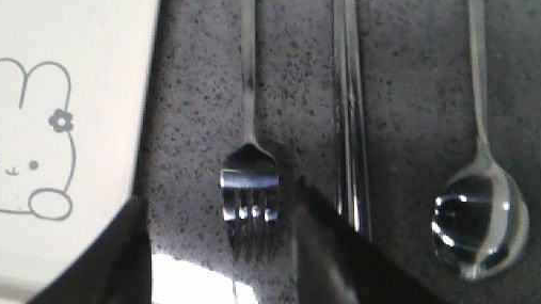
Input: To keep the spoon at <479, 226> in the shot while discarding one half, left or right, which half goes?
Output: left
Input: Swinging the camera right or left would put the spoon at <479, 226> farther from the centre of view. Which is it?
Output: left
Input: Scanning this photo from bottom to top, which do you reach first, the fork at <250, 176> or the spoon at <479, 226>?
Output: the spoon
